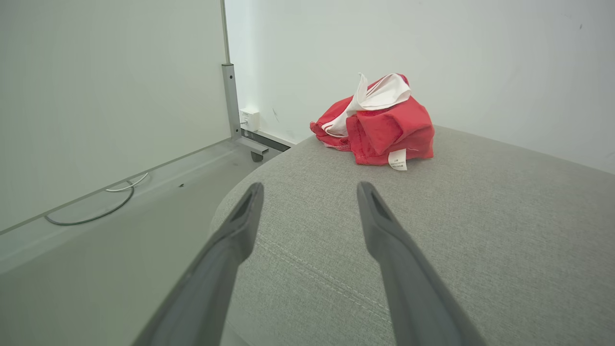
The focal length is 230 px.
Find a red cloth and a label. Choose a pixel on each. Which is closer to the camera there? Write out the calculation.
Red cloth: pixel (387, 130), depth ≈ 29.0 cm
Label: pixel (396, 155), depth ≈ 32.4 cm
Depths: 29.0 < 32.4
Closer to the camera: red cloth
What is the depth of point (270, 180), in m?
0.332
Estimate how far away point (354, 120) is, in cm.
32.5
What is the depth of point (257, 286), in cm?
23.2
